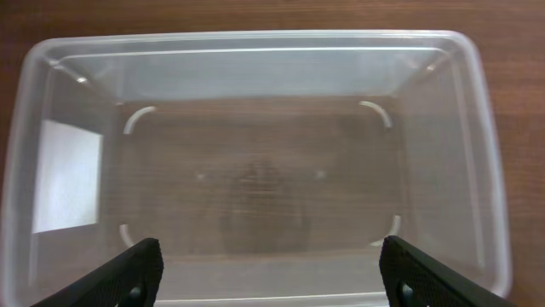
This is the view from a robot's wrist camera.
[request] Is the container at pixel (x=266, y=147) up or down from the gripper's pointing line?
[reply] down
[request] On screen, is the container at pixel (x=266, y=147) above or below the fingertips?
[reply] above
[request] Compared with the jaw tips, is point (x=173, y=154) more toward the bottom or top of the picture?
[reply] top
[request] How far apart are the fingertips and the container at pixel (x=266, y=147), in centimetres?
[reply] 19.6 cm
